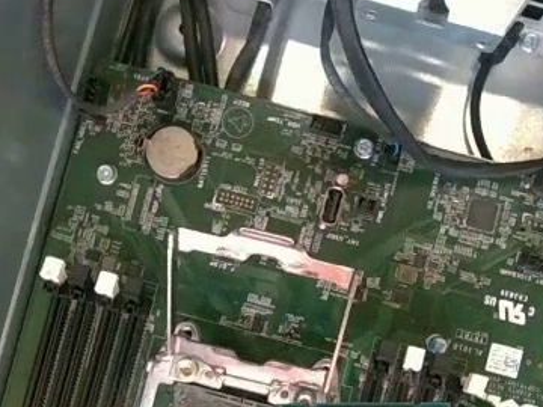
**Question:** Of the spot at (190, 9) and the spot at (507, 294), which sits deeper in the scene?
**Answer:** spot at (190, 9)

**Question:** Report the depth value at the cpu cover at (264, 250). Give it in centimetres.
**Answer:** 23

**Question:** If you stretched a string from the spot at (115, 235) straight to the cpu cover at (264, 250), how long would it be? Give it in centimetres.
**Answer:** 6

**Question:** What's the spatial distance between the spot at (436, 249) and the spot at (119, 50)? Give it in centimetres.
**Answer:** 15

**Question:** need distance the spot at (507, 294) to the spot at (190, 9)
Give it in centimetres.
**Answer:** 17

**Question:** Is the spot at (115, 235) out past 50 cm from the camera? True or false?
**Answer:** False.

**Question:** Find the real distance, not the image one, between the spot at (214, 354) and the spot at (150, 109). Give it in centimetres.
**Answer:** 10

